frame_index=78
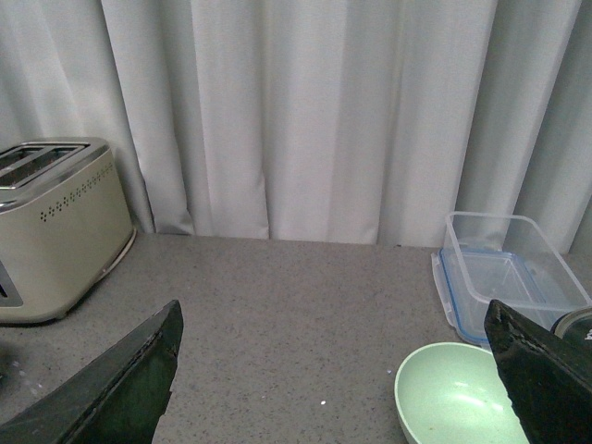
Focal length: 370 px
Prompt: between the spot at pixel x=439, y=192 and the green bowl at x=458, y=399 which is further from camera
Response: the spot at pixel x=439, y=192

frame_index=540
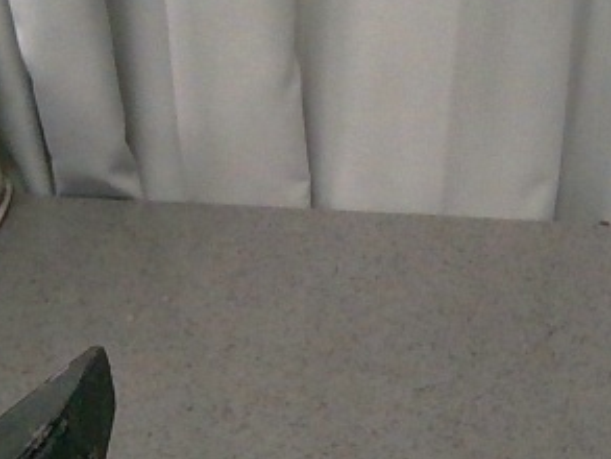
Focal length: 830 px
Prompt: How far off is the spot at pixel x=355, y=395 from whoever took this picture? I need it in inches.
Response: 19.4 inches

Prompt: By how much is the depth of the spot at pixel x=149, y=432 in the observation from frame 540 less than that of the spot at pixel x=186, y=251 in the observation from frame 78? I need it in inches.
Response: 6.1 inches

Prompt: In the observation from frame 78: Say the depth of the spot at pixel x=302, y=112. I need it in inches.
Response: 21.5 inches

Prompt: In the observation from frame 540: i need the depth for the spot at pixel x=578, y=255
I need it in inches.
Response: 23.4 inches

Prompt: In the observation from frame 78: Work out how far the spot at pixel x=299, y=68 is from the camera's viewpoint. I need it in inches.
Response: 20.2 inches

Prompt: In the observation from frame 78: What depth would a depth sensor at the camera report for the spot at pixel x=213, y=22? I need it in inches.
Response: 19.1 inches

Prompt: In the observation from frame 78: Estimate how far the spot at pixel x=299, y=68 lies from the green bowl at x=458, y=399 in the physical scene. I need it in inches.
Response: 17.8 inches

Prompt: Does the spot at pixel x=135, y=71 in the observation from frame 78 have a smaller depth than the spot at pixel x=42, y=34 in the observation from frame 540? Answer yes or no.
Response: yes

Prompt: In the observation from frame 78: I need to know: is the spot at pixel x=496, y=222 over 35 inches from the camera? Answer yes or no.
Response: no

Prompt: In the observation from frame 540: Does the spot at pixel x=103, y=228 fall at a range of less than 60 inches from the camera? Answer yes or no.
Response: yes

